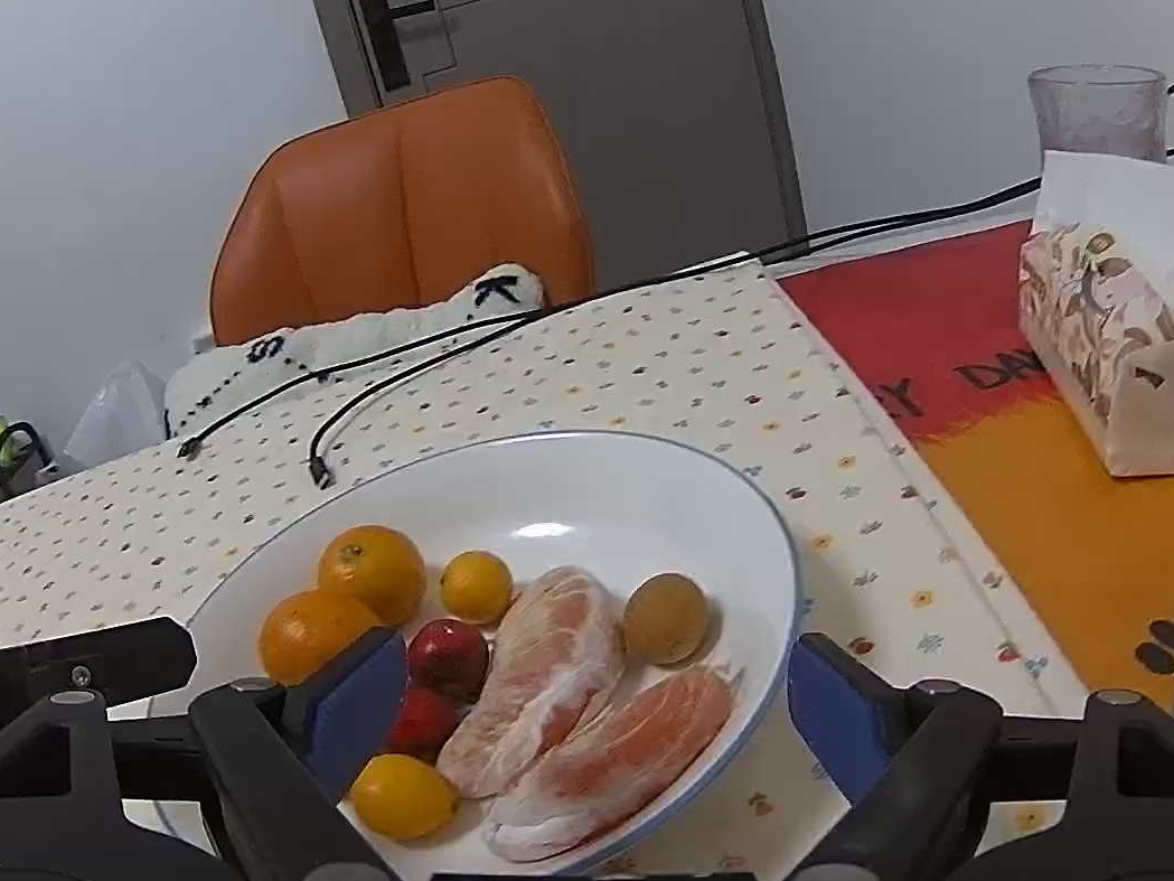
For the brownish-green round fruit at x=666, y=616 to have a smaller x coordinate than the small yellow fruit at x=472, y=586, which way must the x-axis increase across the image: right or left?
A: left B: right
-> A: left
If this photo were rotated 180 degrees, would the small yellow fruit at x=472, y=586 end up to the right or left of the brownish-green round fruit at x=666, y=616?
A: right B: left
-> A: right
